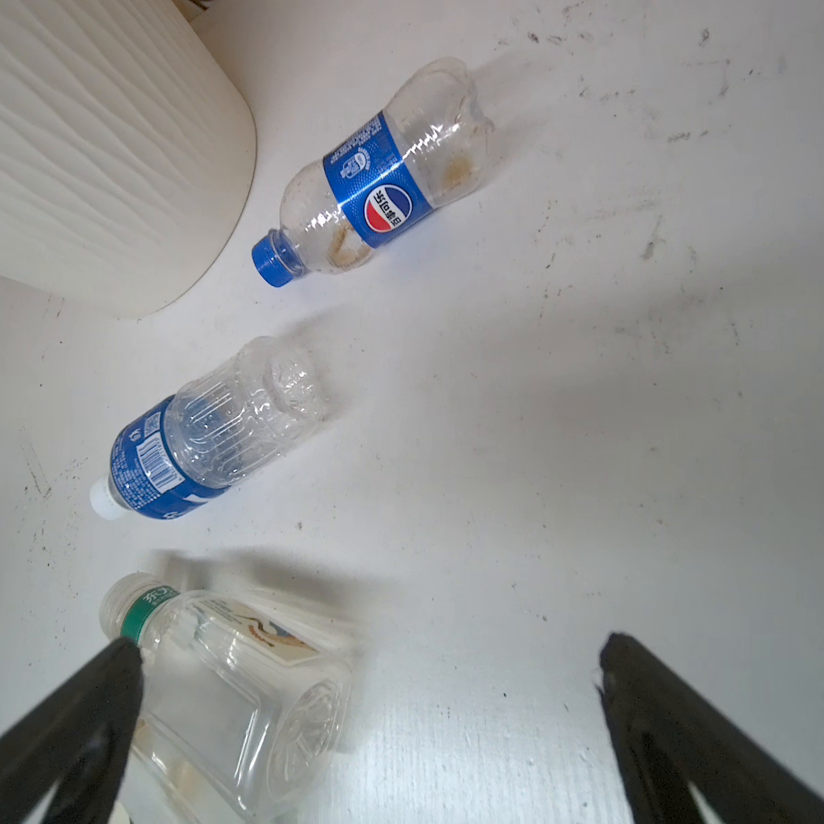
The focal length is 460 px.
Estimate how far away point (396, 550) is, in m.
0.246
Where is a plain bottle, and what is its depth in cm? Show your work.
Location: (395, 181)
Edge pixels: (268, 281), (477, 103)
Apparent size = √((477 − 268)² + (281 − 103)²) = 275 px
True size ≈ 15.0 cm
Depth = focal length × true size ÷ apparent size = 460 × 15.0 ÷ 275 = 25.1 cm
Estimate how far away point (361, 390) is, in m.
0.278
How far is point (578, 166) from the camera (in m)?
0.250
